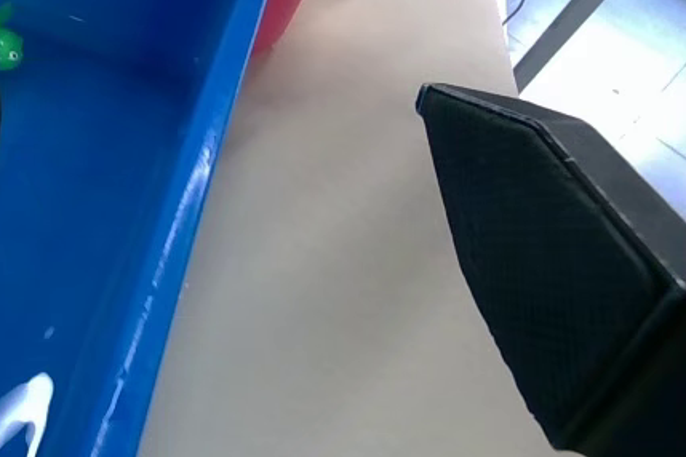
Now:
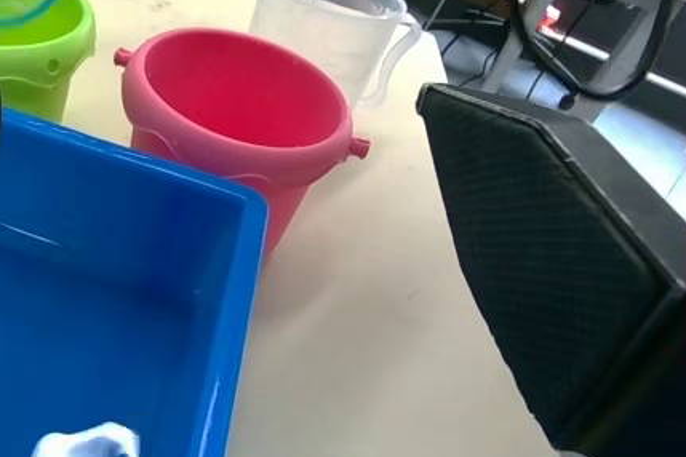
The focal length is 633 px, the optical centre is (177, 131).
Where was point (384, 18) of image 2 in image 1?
out of view
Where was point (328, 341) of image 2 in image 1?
[329, 128]
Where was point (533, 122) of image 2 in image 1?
on the gripper
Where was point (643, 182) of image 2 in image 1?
on the gripper
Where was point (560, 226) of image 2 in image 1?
on the gripper
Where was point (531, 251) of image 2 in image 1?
on the gripper
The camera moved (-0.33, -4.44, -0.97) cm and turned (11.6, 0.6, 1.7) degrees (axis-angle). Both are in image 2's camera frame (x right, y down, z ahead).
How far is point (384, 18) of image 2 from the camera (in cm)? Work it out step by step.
In image 1: out of view, so can't triangulate
Estimated depth ≈ 37.2 cm
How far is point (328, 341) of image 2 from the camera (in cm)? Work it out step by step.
In image 1: (329, 128)
Lens distortion: small
With the camera's turn undone = (329, 128) rotated by (-11.6, -0.6, -1.7) degrees = (327, 253)
Shift in y = 253 - 341 = -88 px
Pixels from centre = 253 - 131 = 122 px
Depth = (focal length * move down - pixels from centre * move ahead) / shift = (633 * (-4.44) - 122 * (-0.97)) / (-88) = (-2810.52 - (-118.34)) / (-88) = -2692.18 / (-88) = 30.6 cm
